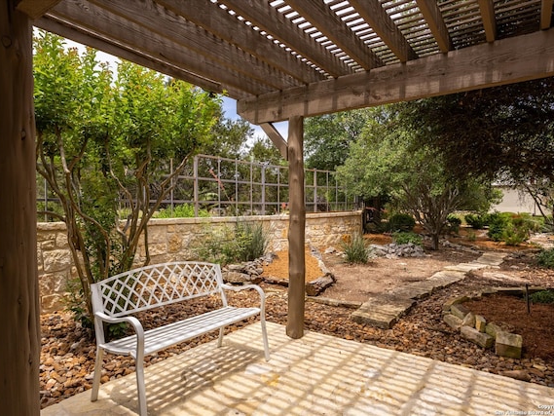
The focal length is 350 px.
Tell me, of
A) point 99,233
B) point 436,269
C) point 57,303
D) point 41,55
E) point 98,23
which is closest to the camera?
point 98,23

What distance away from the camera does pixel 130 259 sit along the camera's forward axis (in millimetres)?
3204

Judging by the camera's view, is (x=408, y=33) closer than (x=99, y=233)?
Yes

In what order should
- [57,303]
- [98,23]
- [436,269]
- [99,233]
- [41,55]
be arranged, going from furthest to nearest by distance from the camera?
[436,269] → [57,303] → [99,233] → [41,55] → [98,23]

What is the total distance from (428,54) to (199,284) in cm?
414

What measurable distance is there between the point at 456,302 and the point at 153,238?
4.02 meters

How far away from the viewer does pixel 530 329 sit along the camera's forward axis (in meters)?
3.29

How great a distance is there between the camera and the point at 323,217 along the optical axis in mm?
9272

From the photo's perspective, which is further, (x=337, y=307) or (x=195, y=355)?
(x=337, y=307)

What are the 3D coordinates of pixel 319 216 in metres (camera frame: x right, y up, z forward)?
(1.12, -0.23, 9.13)

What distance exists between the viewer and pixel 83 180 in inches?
130

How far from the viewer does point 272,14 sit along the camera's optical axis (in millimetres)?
2219

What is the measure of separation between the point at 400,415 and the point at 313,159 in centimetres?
1437

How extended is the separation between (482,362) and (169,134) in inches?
130

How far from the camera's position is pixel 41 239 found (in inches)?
144

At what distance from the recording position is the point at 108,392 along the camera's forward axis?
2.29 metres

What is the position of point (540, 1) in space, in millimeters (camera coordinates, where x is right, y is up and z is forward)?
(1620, 1269, 2166)

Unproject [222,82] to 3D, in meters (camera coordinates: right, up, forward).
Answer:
(-0.49, 1.13, 3.09)

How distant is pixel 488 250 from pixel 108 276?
9885 millimetres

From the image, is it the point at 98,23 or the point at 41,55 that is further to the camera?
the point at 41,55

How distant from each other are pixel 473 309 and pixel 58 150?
4.45m

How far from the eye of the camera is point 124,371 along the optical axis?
8.56 feet

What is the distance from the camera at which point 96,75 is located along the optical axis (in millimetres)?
2858
